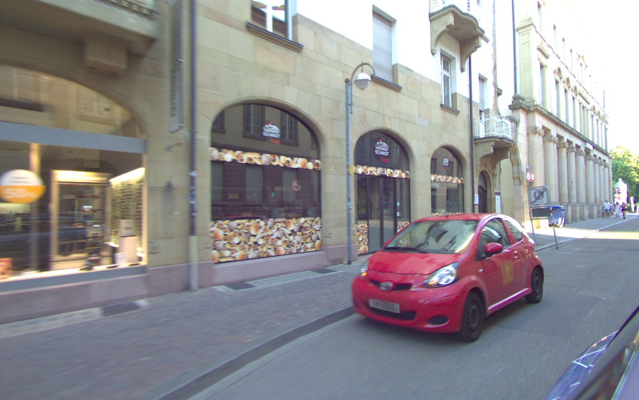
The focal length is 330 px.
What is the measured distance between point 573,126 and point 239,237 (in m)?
28.8

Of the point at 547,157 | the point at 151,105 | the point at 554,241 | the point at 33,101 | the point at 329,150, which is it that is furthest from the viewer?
the point at 547,157

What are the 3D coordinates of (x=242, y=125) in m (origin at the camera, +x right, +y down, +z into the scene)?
(-2.19, -2.06, 9.50)

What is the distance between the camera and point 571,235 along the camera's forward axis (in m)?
16.6

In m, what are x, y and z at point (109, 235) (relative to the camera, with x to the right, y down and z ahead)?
(-3.64, 0.59, 5.75)

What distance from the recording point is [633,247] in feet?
38.1

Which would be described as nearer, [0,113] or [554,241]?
[0,113]

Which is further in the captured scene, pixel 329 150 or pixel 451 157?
pixel 451 157

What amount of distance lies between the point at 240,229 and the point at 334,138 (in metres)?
3.39

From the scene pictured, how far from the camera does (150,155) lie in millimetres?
5628

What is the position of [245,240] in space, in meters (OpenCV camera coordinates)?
(-1.55, 0.81, 6.99)

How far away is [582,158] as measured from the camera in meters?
29.5

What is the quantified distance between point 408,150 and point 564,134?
21348mm

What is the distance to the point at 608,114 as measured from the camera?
41.0 m

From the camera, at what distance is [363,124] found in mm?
9355

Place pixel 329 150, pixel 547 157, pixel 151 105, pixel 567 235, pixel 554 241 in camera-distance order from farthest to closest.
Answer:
pixel 547 157, pixel 567 235, pixel 554 241, pixel 329 150, pixel 151 105

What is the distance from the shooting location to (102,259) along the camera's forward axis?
5.63m

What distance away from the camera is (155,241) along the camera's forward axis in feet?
18.4

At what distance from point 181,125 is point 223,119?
139 inches

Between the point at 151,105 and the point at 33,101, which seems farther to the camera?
the point at 33,101

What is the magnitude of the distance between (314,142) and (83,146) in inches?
202

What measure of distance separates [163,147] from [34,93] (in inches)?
103

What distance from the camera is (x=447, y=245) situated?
5.51m
